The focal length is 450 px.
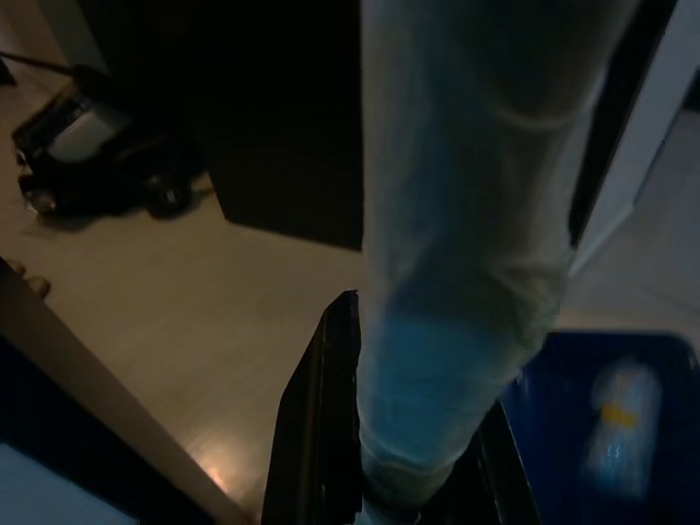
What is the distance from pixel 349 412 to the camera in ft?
0.225

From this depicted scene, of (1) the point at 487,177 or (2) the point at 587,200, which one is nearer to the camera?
(1) the point at 487,177

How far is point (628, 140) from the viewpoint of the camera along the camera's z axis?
777mm

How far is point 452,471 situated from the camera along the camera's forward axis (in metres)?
0.068

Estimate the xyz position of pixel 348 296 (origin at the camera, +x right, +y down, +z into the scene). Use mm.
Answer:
(-1, 8, 91)

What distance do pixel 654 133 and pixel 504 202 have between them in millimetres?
1059

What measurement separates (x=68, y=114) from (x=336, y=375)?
157.4 centimetres

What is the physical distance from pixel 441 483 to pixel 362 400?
1.9 centimetres

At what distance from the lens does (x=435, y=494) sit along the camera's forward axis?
0.068 m

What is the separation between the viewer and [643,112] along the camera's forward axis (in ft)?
2.505

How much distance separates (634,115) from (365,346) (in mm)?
859

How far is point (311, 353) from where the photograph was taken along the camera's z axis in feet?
0.261

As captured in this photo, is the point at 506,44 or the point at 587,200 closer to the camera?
the point at 506,44

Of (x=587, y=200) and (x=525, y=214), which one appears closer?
(x=525, y=214)

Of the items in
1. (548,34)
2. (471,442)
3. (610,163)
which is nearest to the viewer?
(548,34)

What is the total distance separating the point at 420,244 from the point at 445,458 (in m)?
0.031

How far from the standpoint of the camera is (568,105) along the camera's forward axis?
4.7 cm

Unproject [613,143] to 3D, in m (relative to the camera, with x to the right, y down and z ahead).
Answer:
(0.443, -0.196, 0.747)

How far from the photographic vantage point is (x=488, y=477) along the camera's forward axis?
6.4cm

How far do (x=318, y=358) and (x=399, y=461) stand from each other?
0.023 m

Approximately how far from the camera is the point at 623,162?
832 millimetres

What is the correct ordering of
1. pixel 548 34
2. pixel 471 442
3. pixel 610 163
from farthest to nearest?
pixel 610 163, pixel 471 442, pixel 548 34

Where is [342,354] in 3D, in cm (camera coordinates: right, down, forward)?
(-0.2, 1.6, 7.7)
